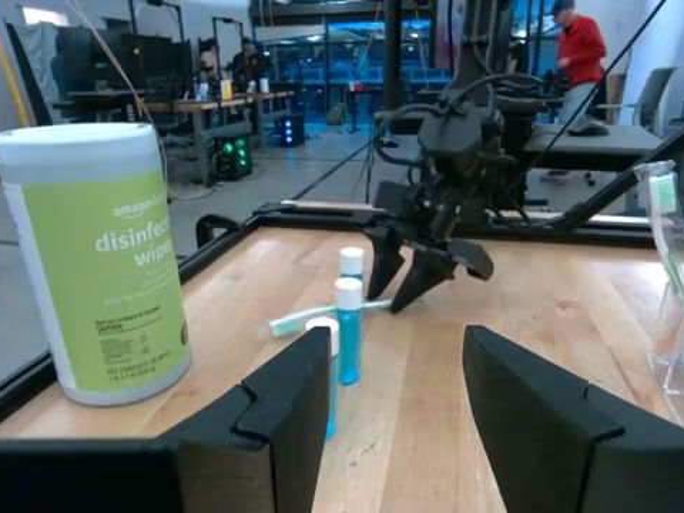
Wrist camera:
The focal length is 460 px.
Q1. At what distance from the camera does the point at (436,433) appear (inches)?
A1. 13.7 inches

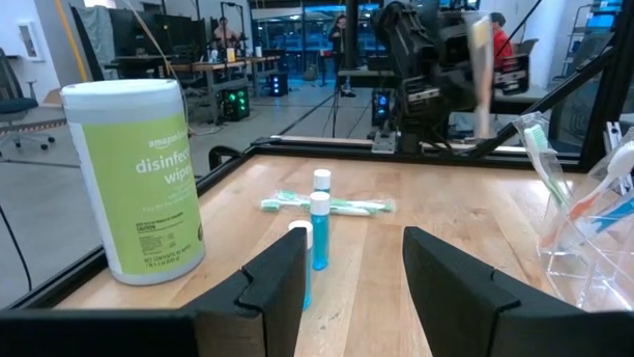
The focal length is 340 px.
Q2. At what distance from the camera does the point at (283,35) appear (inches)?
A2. 216.5 inches

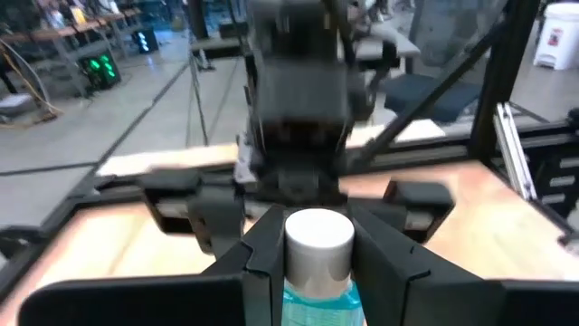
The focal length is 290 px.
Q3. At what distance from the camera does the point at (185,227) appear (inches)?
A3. 7.7 inches

